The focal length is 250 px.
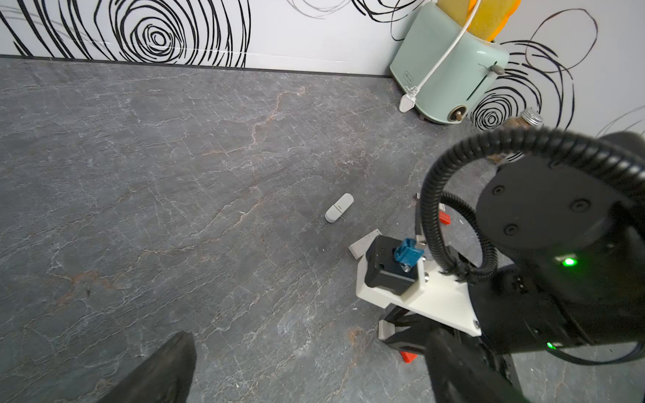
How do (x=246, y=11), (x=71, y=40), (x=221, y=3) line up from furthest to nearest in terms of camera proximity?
(x=246, y=11), (x=221, y=3), (x=71, y=40)

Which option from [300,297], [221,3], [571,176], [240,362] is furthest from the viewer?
[221,3]

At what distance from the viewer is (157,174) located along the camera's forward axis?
273 mm

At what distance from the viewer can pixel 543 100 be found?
2.094ft

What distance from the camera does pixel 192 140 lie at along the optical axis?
316 millimetres

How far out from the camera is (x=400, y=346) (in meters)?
0.251

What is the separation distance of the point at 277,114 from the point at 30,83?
30.1 centimetres

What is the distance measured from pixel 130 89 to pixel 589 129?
89.8cm

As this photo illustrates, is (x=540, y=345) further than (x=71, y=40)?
No

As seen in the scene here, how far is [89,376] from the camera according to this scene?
0.171 m

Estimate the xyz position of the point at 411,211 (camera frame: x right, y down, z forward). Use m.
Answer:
(0.144, 0.015, 0.411)

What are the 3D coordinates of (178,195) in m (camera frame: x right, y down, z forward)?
(-0.163, -0.006, 0.269)

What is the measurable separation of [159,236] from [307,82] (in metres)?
0.388

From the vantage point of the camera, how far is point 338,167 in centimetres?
39.8

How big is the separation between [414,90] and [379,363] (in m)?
0.500

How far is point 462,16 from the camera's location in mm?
512

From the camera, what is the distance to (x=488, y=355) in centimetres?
19.4

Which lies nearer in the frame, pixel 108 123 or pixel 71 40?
pixel 108 123

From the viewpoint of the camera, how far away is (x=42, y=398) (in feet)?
0.515

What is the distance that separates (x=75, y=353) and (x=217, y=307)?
0.102 meters

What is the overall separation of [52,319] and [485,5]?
31.19 inches

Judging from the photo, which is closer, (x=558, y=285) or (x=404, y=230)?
(x=558, y=285)

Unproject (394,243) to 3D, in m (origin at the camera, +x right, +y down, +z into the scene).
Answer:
(0.054, 0.030, 0.189)
